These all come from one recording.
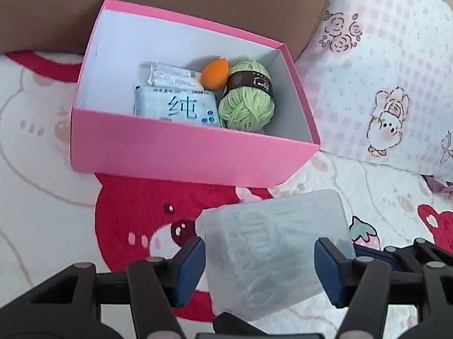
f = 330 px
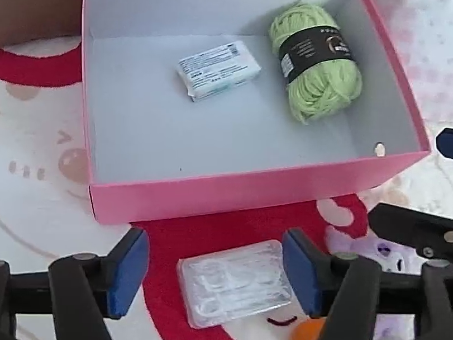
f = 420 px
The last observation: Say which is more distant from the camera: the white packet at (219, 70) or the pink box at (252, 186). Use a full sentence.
Between the white packet at (219, 70) and the pink box at (252, 186), the greater distance from the camera belongs to the white packet.

